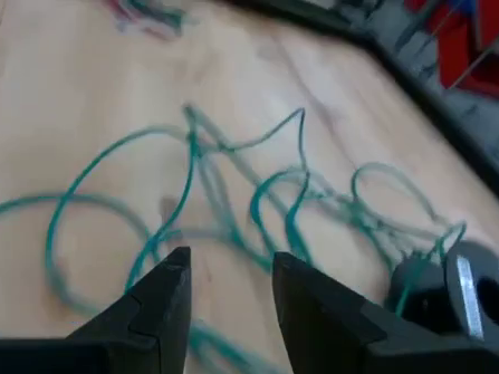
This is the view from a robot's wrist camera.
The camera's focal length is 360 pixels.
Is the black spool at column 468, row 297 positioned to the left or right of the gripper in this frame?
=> right
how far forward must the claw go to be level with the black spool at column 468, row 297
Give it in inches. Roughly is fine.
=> approx. 2 in
